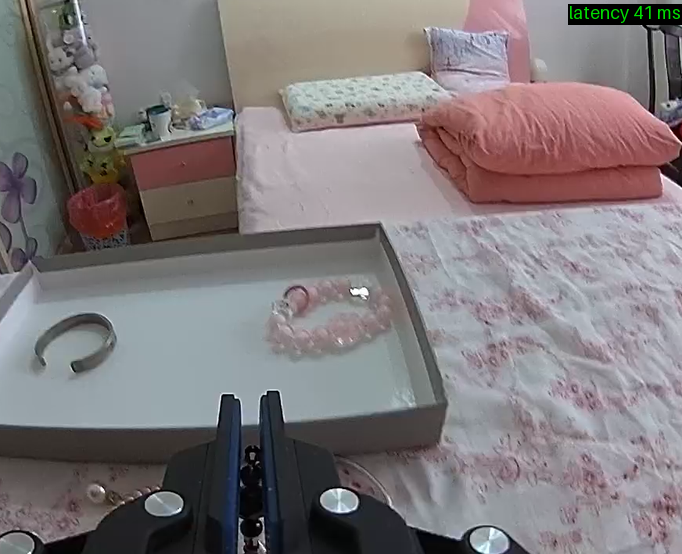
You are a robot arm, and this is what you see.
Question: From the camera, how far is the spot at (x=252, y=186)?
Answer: 1.4 m.

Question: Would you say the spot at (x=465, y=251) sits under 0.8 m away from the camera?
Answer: Yes.

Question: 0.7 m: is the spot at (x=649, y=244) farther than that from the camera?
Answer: No.

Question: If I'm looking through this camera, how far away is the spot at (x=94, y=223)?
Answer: 1.8 m.

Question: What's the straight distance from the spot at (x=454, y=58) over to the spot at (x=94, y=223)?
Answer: 1.8 m.

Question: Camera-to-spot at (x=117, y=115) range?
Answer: 2.1 m.

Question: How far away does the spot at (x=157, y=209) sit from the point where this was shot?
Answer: 2.0 m.

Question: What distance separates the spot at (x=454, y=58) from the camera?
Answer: 2.0 m.

